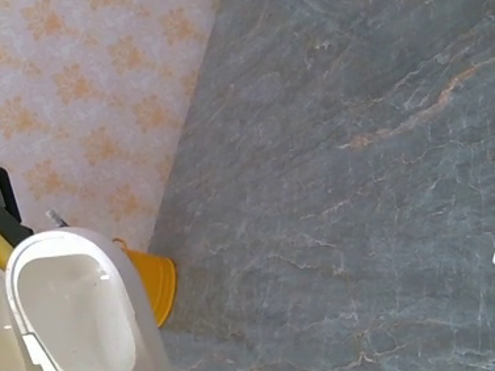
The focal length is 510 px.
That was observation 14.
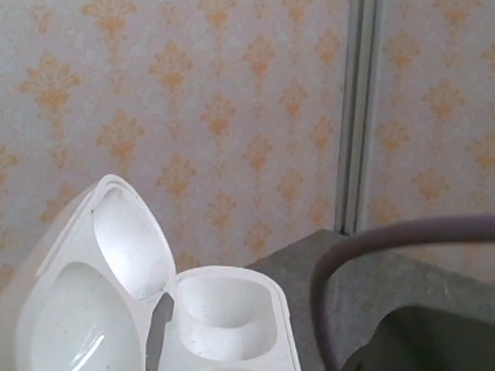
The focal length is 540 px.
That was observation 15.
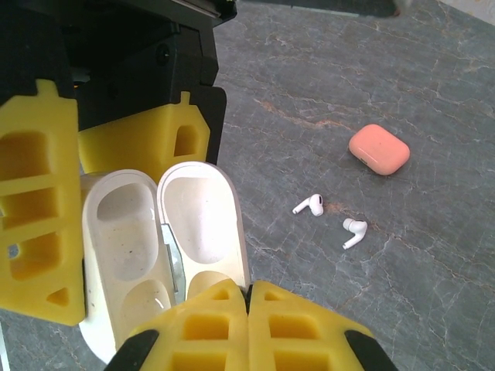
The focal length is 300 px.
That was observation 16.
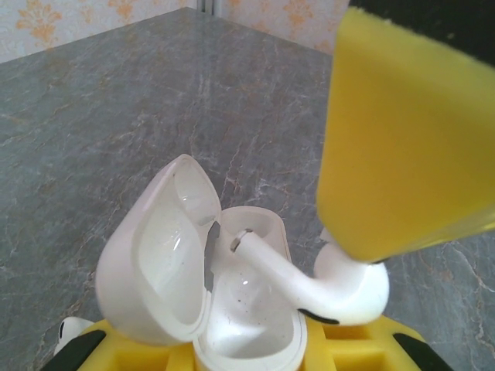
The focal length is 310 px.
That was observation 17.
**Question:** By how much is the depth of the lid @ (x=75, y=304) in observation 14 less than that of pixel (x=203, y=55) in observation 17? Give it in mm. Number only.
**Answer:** 369

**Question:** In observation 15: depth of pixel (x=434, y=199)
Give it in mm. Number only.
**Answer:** 808

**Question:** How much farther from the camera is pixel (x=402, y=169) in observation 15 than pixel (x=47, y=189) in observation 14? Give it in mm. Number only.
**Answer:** 109

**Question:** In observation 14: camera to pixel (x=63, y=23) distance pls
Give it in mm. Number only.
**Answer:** 722

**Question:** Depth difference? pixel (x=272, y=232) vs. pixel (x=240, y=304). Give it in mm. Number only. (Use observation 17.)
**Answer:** 25

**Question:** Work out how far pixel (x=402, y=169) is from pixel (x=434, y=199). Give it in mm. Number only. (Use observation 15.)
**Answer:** 65

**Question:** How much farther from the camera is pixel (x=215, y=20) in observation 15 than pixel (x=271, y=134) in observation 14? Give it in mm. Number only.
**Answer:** 95

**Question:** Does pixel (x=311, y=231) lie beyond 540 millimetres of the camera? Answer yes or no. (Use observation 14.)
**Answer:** No.

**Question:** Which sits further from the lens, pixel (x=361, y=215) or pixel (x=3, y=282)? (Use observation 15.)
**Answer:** pixel (x=361, y=215)

